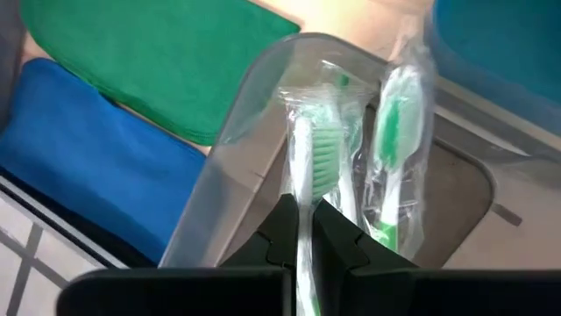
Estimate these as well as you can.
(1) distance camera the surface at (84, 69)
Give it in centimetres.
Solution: 20.9 cm
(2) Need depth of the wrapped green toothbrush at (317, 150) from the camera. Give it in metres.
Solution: 0.104 m
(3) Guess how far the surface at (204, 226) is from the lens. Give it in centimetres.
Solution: 20.4 cm
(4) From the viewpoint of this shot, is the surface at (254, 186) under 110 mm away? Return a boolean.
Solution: false
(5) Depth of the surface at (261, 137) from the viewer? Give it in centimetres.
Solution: 18.4 cm
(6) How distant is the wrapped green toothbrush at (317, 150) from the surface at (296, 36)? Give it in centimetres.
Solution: 8.9 cm
